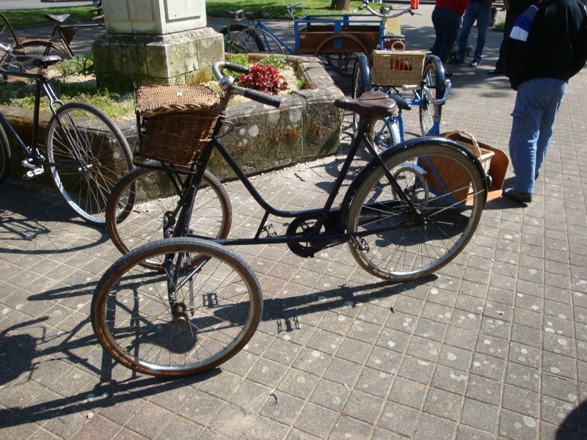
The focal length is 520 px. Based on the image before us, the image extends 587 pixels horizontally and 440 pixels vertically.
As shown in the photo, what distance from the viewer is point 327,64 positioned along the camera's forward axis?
31.3 feet

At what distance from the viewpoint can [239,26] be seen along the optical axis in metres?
9.52

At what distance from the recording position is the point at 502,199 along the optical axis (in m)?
4.91

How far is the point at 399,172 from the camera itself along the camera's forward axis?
3.78 metres

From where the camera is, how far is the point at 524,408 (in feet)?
8.73

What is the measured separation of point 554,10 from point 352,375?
3.38 m

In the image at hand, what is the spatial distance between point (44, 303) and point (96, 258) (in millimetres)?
584

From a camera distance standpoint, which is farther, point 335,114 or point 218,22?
point 218,22

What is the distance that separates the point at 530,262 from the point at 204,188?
251 centimetres

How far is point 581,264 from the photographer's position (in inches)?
153

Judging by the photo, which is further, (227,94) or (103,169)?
(103,169)

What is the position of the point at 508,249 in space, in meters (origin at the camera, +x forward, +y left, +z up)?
(4.07, -1.70, -0.23)

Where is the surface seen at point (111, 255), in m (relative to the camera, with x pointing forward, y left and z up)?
(3.92, 1.39, -0.27)

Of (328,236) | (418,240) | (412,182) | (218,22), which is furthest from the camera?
(218,22)

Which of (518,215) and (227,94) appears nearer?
(227,94)

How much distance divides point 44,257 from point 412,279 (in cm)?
273

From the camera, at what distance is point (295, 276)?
371cm

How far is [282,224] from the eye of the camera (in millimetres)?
4371

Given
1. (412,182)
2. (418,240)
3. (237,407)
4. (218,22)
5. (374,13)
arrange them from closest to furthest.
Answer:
(237,407)
(418,240)
(412,182)
(374,13)
(218,22)

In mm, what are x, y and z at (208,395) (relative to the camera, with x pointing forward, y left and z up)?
(2730, 453, -931)

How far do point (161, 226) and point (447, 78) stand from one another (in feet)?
23.2

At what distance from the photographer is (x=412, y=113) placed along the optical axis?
7.38 meters

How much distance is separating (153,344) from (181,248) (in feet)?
2.76
